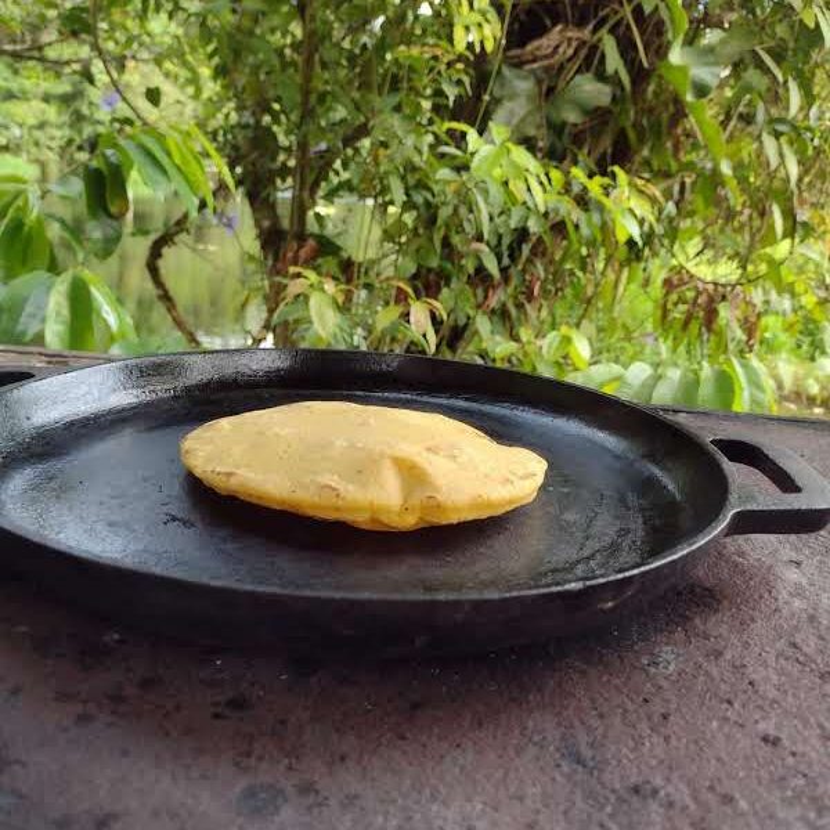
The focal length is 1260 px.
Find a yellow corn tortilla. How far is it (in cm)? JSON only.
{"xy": [361, 465], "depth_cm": 50.2}
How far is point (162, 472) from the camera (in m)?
0.523
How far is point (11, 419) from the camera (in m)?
0.533
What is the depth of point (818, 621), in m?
0.472
